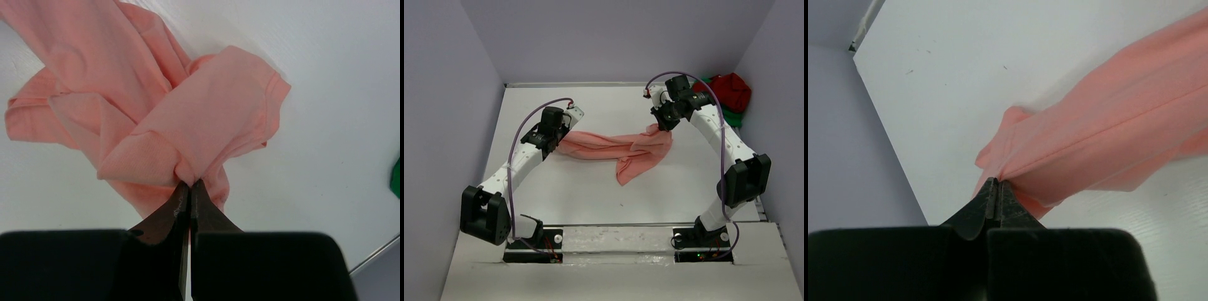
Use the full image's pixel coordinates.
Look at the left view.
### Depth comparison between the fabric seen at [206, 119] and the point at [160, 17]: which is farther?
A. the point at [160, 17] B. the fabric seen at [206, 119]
A

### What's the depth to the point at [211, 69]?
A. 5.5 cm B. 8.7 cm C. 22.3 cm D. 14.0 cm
C

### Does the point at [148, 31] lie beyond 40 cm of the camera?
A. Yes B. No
B

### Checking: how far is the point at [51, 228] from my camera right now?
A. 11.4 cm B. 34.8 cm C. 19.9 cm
B

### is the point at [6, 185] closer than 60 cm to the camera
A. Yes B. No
A

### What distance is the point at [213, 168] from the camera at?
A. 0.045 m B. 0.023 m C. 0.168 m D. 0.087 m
C

